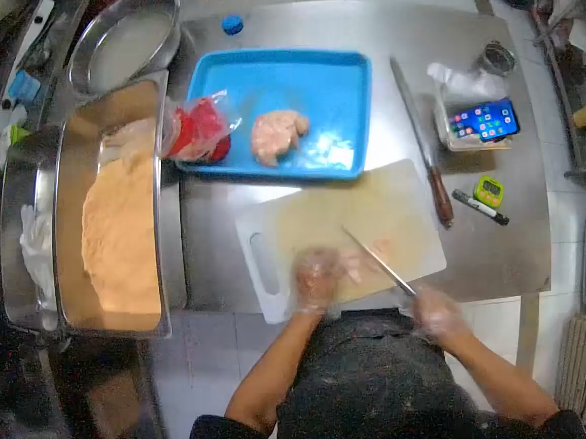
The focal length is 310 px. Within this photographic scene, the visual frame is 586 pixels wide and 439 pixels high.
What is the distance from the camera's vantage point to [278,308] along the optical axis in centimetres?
61.4

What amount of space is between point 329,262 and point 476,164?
406 millimetres

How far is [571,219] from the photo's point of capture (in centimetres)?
120.7

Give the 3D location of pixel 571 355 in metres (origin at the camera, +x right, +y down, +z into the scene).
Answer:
(1.396, 0.682, 0.997)

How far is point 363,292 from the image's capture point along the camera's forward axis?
1.964ft

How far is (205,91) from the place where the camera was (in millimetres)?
643

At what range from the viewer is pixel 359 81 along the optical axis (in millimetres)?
617

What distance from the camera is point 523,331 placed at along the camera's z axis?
1158 mm

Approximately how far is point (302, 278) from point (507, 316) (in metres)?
1.219

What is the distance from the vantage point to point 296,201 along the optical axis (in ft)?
2.039

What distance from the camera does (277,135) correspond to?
603mm

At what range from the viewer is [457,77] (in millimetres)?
521

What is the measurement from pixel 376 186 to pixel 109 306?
65.7cm

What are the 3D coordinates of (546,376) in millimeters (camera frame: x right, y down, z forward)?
(1355, 850, 1121)

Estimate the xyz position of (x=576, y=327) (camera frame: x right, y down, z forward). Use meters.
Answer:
(1.420, 0.533, 1.020)
